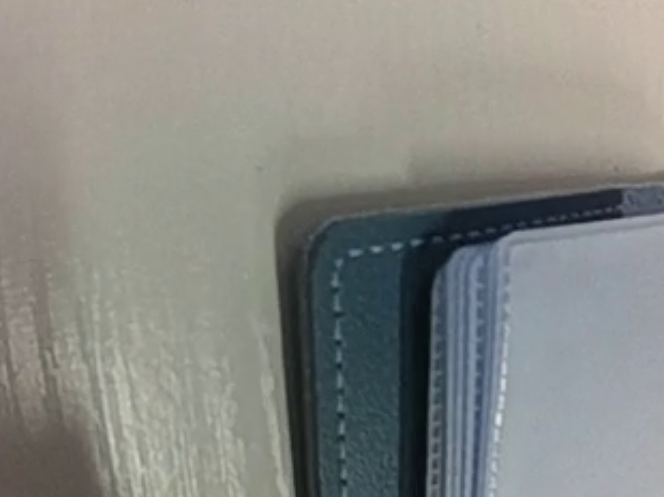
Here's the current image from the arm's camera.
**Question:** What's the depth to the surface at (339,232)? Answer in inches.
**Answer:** 3.1

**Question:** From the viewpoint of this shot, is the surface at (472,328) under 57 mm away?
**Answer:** no

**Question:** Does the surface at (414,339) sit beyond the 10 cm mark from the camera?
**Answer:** no

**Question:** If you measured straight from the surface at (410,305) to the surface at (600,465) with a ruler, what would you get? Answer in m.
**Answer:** 0.040

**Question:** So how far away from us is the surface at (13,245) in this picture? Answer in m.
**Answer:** 0.064

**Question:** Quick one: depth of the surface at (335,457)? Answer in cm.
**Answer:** 8.0

